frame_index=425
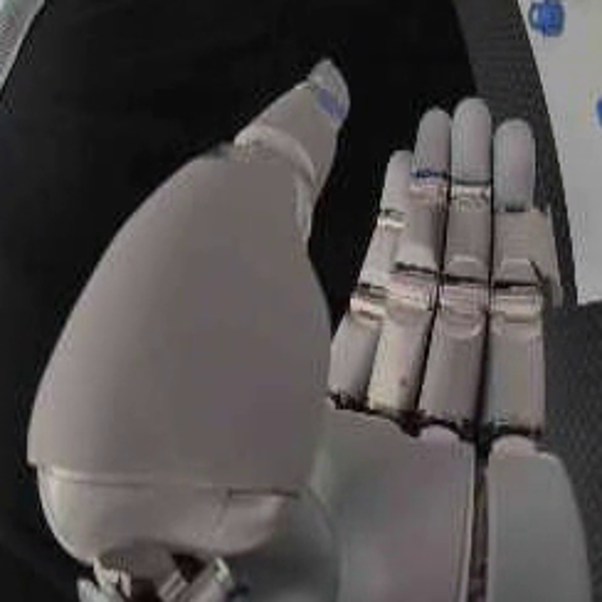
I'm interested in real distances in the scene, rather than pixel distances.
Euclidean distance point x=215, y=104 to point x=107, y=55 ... 53.0 centimeters
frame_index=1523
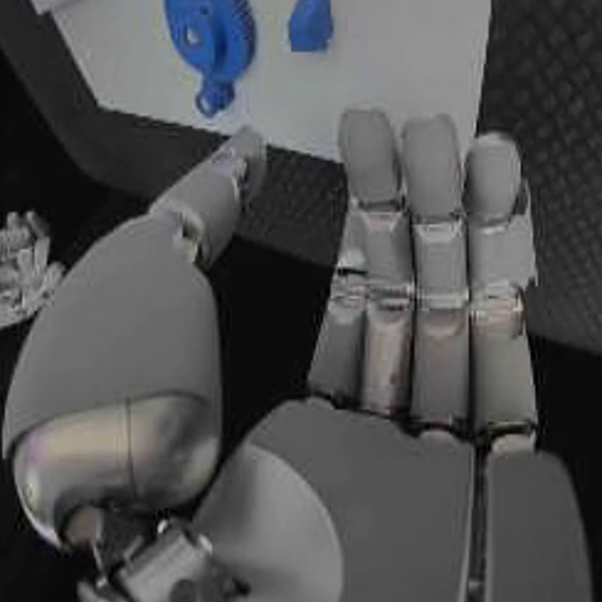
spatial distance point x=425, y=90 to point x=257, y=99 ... 10.5 centimeters
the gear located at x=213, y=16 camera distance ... 13.7 centimeters
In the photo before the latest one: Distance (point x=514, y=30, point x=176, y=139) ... 82.9 centimeters
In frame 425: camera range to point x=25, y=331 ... 75.1 centimeters
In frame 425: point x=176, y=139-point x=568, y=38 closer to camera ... point x=568, y=38
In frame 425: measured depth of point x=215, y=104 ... 83.4 centimeters
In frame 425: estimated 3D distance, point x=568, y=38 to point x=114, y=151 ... 103.0 centimeters
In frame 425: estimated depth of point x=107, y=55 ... 92.5 centimeters
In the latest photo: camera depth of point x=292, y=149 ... 20.7 centimeters
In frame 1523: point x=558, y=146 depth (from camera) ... 11.8 centimeters
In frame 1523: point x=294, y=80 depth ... 16.4 centimeters
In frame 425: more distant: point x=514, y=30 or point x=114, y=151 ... point x=114, y=151
